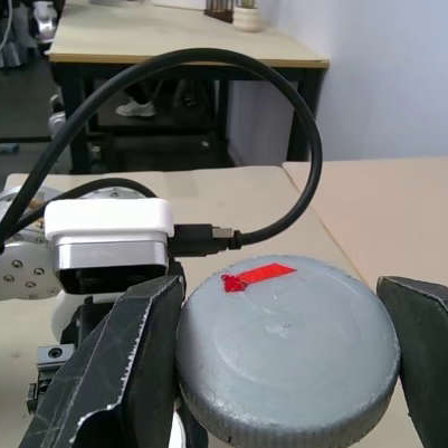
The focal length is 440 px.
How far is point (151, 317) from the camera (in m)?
0.07
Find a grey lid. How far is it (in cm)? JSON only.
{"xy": [288, 361], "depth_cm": 8.3}
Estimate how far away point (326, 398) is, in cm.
7.7
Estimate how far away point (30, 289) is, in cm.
27.0
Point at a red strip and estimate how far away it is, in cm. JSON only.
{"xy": [234, 283], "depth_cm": 10.0}
